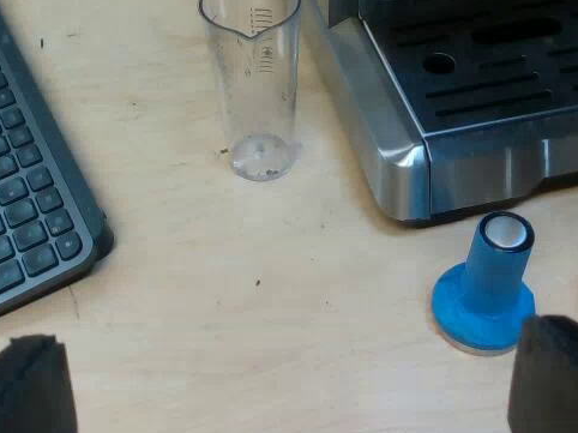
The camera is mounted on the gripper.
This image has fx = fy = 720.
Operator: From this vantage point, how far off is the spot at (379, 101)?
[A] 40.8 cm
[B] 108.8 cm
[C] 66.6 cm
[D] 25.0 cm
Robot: [A]
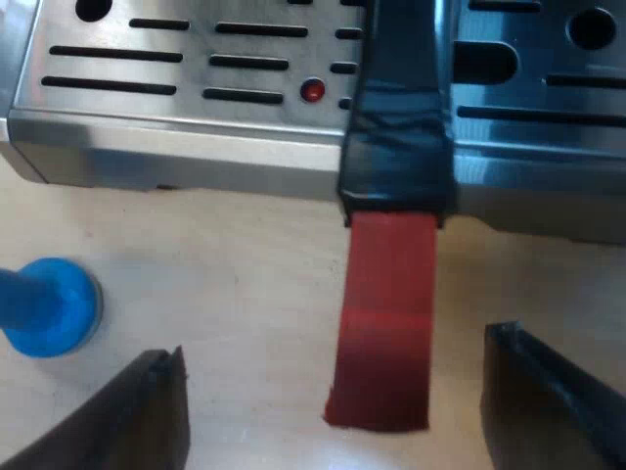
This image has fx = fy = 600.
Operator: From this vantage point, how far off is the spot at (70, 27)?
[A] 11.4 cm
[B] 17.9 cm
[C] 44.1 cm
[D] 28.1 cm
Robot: [D]
